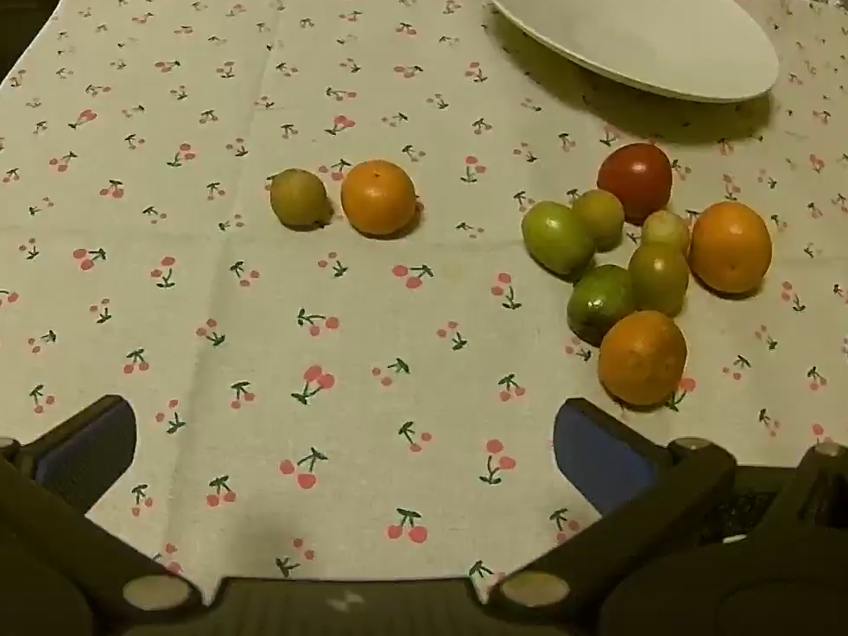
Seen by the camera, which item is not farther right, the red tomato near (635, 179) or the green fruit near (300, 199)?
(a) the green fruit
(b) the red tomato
(a)
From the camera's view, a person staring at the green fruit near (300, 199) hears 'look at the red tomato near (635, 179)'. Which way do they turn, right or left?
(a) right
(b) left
(a)
